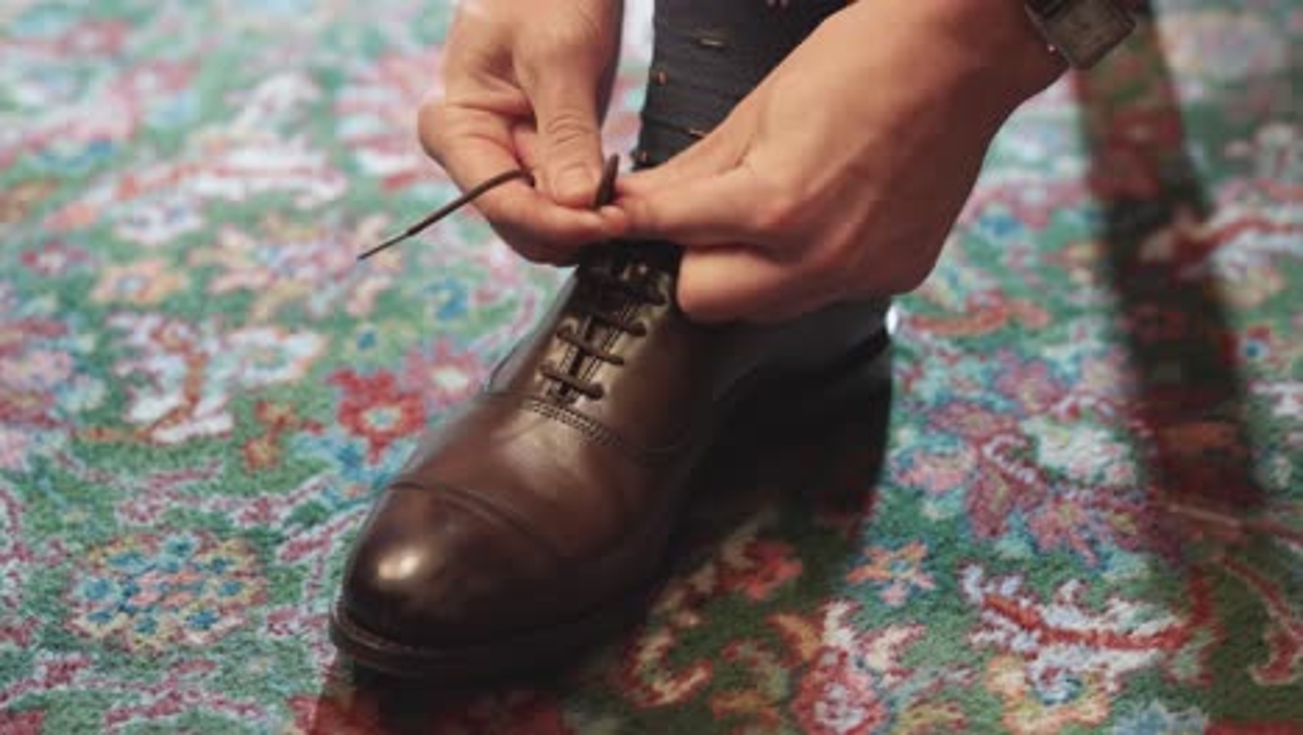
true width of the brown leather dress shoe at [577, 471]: 105 millimeters
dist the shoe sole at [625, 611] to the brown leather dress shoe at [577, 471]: 61 millimeters
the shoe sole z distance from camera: 880 millimeters
